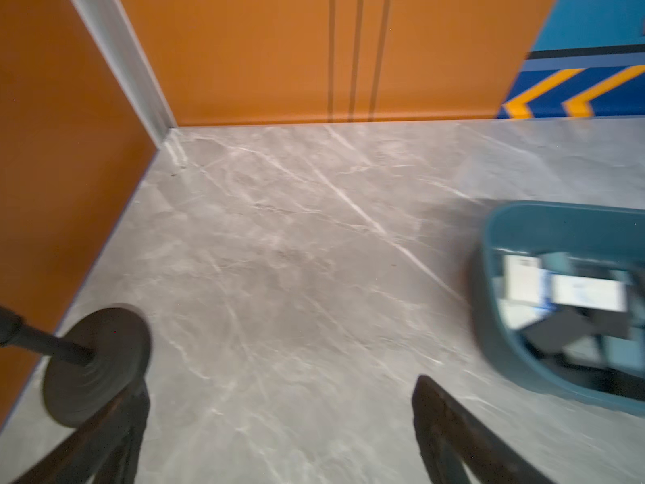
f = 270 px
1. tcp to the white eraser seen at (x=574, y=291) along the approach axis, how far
0.136 m
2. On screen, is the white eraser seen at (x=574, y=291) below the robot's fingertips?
no
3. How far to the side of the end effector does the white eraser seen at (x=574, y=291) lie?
right 0.266 m
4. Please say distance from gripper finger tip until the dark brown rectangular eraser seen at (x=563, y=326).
0.292 m
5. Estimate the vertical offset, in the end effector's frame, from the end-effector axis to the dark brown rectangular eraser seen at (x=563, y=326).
down 0.088 m
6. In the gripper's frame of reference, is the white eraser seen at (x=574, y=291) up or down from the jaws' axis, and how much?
down 0.064 m
